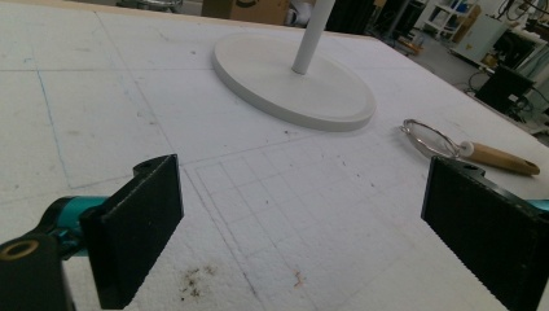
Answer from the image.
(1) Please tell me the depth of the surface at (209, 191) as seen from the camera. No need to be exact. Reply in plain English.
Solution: As far as I can tell, the surface at (209, 191) is 7 inches from the camera.
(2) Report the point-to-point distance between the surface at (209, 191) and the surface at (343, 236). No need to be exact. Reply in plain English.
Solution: The 3D distance between the surface at (209, 191) and the surface at (343, 236) comes to 4 inches.
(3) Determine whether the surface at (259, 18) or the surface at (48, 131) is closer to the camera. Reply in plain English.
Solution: Measured from the camera, the closer of the surface at (259, 18) and the surface at (48, 131) is the surface at (48, 131).
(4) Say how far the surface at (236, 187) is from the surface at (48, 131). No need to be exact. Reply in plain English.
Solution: The distance from the surface at (236, 187) to the surface at (48, 131) is 5 inches.
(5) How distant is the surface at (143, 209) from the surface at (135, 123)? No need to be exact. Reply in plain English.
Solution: The straight-line distance between the surface at (135, 123) and the surface at (143, 209) is 7 inches.
